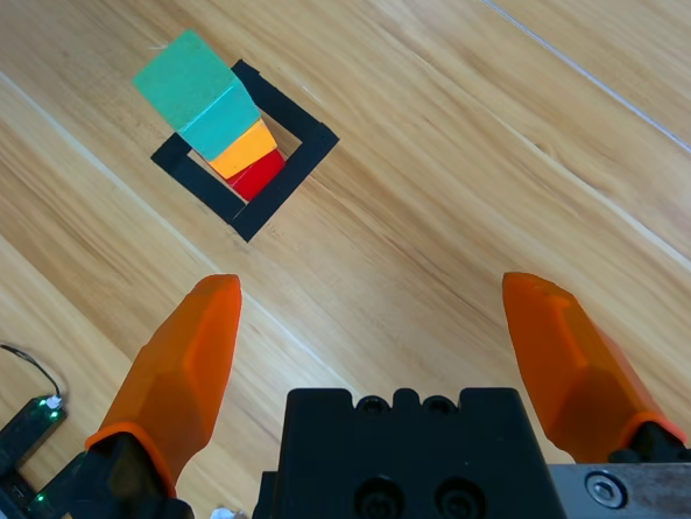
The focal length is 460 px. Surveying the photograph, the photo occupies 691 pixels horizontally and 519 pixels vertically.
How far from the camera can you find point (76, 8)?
0.368 metres

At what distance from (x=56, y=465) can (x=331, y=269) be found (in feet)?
0.785

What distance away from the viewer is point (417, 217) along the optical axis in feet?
1.074

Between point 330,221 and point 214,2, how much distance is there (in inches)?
7.84

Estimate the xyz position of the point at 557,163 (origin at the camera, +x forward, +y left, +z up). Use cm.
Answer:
(32.5, -15.3, 6.9)

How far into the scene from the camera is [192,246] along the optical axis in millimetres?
336

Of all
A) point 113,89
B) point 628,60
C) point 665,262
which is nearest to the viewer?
point 665,262

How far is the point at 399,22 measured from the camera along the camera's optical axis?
0.348 meters

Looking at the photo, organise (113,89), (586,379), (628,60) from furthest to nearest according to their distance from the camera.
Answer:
(113,89) → (628,60) → (586,379)

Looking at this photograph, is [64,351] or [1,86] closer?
[64,351]

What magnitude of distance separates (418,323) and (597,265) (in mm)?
131

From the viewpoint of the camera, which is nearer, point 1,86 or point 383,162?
point 383,162

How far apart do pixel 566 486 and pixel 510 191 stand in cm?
28.0

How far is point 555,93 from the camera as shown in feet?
1.088

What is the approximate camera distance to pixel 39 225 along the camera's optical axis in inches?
13.65

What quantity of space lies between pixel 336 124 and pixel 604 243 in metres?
0.210

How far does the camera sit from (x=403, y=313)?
12.58 inches

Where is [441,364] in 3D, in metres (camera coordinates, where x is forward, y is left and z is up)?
(0.313, -0.066, -0.072)

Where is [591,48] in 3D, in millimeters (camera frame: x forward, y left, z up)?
(334, -183, 157)

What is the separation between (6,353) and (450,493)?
378 millimetres

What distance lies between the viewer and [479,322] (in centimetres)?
31.5

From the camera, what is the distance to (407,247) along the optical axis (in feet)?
1.067
